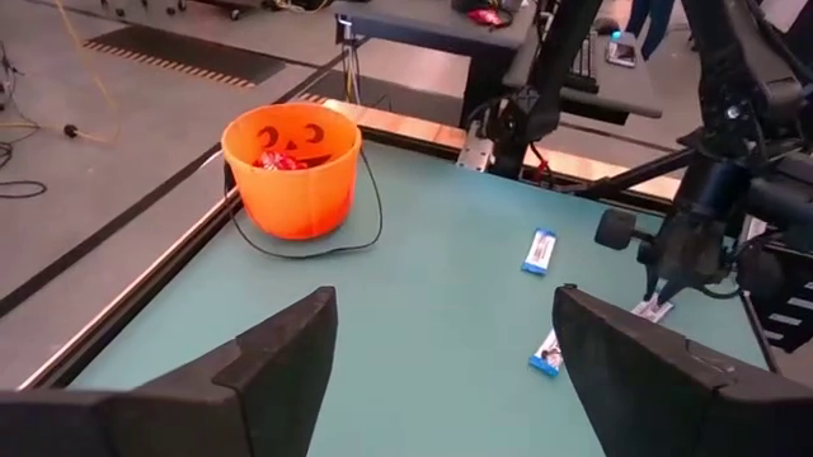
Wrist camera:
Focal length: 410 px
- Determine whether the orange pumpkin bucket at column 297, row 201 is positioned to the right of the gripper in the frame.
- no
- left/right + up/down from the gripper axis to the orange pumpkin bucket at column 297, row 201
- left by 152 mm / down by 83 mm
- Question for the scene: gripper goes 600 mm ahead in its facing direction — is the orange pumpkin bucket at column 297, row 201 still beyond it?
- no
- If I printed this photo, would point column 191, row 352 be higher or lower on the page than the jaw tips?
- lower
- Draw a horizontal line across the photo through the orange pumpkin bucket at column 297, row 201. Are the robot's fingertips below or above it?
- below
